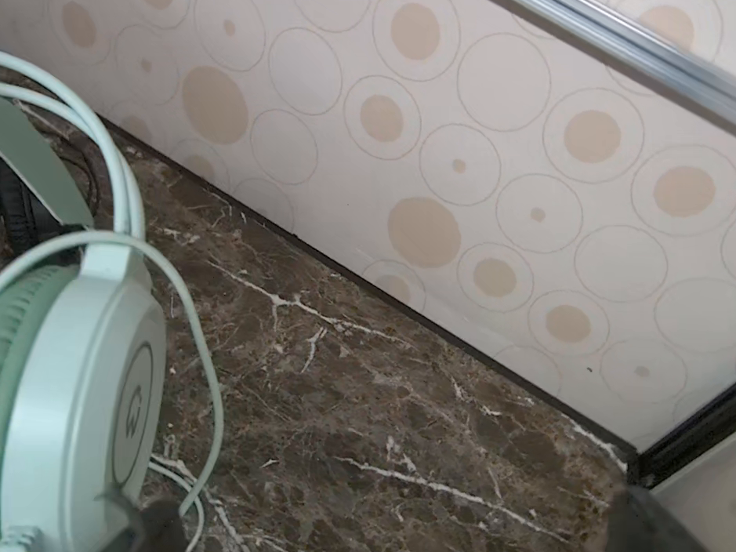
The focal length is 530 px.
<question>What's the straight distance from the green earcup @ <56, 408> over to the point at <333, 491>? [inches] Tell me briefly.</question>
<answer>About 16.7 in, straight-line.</answer>
<question>Range to the green earcup @ <56, 408>? [inches] Tell me briefly.</question>
<answer>Its depth is about 6.6 in.</answer>
<question>How far is the point at <676, 540> from where the picture was taken? [inches] Tell me briefly.</question>
<answer>Close to 3.1 in.</answer>
<question>Does the point at <11, 150> lie farther from the camera than the point at <727, 291>?</question>
<answer>no</answer>
<question>Say the depth of the point at <333, 491>. [inches] Tell me briefly.</question>
<answer>I'd estimate 21.8 in.</answer>
<question>Is the point at <322, 437> farther from the camera than the point at <615, 419>?</question>
<answer>no</answer>
<question>please estimate depth for the point at <370, 135>
[inches] Tell me briefly.</question>
<answer>Roughly 25.9 in from the viewpoint.</answer>
